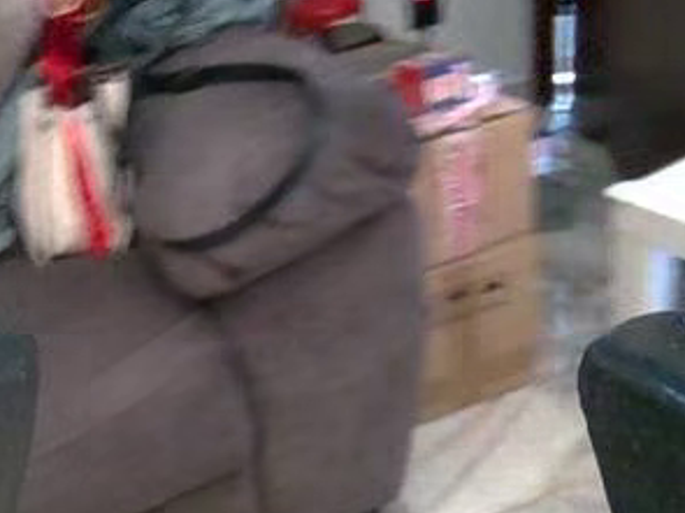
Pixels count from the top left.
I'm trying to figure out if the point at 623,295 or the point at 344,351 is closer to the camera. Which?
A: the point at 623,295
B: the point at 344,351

B

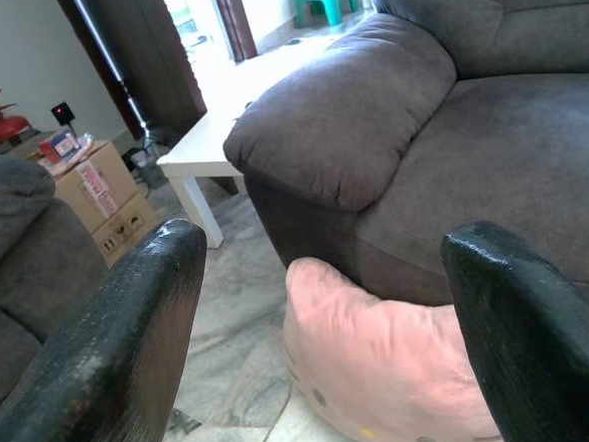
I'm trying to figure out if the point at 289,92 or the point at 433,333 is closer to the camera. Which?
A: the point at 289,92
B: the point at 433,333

B

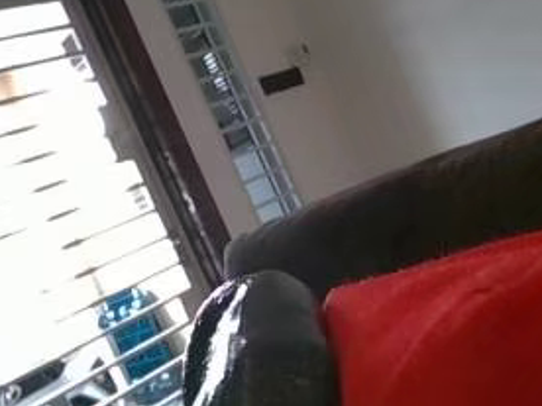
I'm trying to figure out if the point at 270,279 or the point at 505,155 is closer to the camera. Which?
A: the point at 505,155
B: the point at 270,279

B

